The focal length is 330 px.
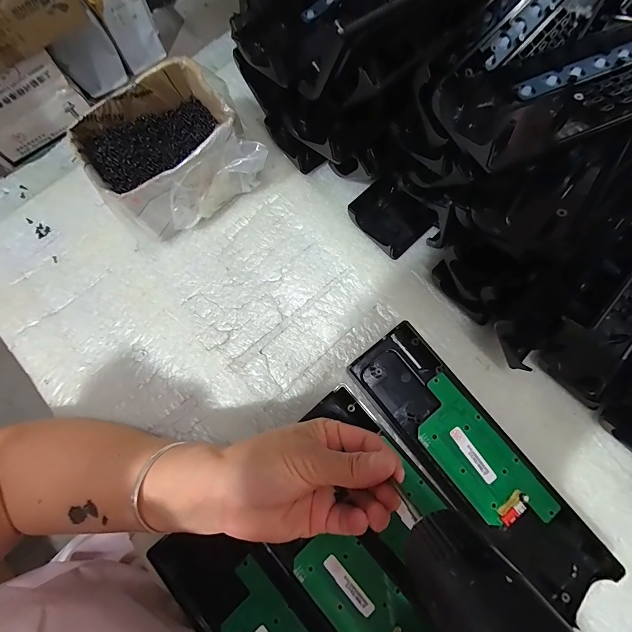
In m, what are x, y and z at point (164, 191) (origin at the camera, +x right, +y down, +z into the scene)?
(-0.125, -0.104, 0.277)

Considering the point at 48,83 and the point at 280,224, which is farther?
the point at 48,83

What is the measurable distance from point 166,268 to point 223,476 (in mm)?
209

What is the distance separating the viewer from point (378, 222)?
0.324m

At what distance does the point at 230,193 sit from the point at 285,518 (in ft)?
0.927

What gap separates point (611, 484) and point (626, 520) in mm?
28

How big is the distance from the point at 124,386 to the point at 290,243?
0.662 ft

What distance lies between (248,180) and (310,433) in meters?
0.239

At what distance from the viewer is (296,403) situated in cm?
29.7

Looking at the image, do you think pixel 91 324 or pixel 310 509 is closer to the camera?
pixel 310 509

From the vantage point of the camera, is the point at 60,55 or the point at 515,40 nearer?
the point at 515,40

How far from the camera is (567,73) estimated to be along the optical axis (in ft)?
0.801

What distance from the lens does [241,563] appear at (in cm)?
25.8

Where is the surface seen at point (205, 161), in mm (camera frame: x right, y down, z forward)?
(-91, -128, 276)

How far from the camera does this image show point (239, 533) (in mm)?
204

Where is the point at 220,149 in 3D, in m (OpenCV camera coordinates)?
(-0.080, -0.140, 0.280)

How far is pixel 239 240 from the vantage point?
1.096 feet

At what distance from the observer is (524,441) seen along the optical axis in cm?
28.8

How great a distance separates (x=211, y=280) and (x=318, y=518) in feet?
0.729

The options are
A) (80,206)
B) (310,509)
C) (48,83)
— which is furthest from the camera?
(48,83)

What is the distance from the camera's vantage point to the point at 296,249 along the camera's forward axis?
330 millimetres

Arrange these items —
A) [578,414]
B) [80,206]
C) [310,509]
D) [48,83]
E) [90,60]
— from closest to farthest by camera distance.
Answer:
[310,509]
[578,414]
[80,206]
[48,83]
[90,60]

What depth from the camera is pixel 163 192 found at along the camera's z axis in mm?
278
